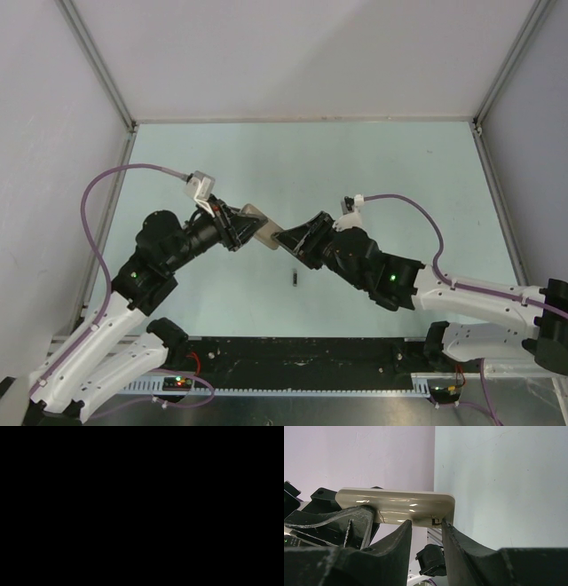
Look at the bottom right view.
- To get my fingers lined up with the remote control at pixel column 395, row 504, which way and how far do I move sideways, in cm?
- Left by 3.1 cm.
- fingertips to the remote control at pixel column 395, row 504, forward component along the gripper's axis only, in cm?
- 1.1 cm.
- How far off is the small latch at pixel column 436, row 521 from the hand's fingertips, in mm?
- 10 mm.
